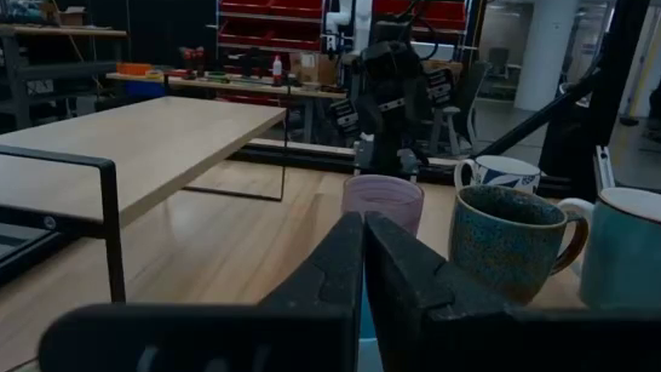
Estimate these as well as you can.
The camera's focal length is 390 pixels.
[request] Must the jaws be moved left so they line up with the patterned mug at (487,171)? True or false?
[reply] False
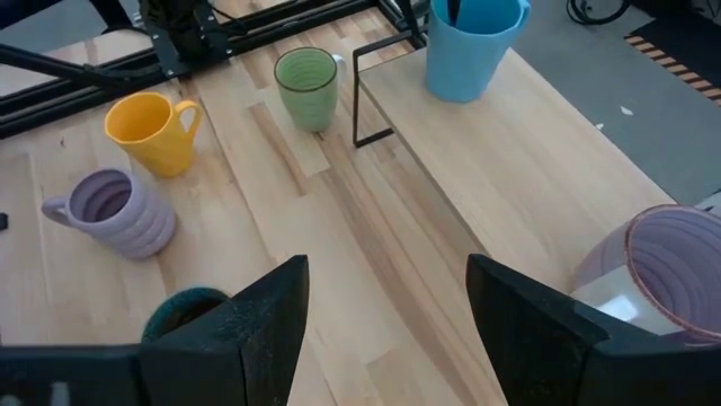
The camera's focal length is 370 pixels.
[request] Must the jaws be moved left so they line up with the blue mug at (469,45)? True or false?
[reply] False
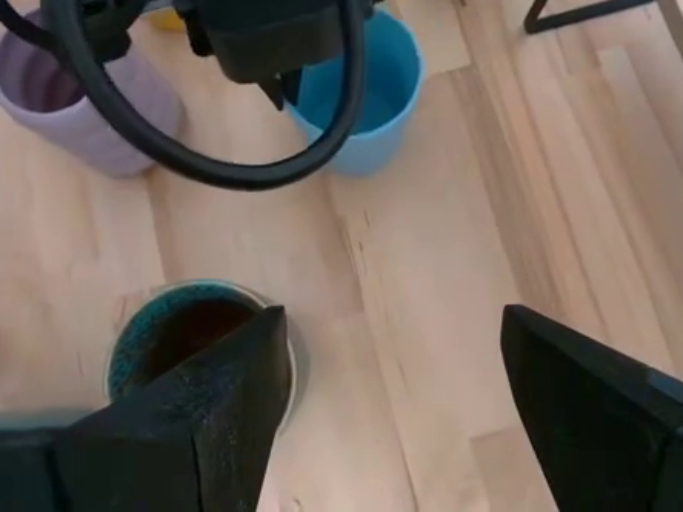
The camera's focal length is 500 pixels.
[request] Must the jaws be moved left so they line up with the lilac mug at (13,68)? True or false?
[reply] True
